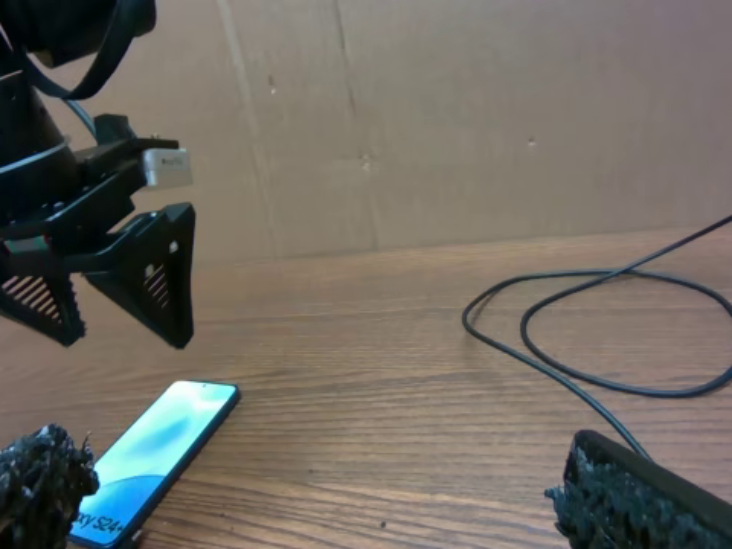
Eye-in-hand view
* **wrist-cam TCP alignment to the phone:** left by 13.5 centimetres, down by 20.9 centimetres
* **fingers to the phone forward along the tool axis:** 20.8 centimetres
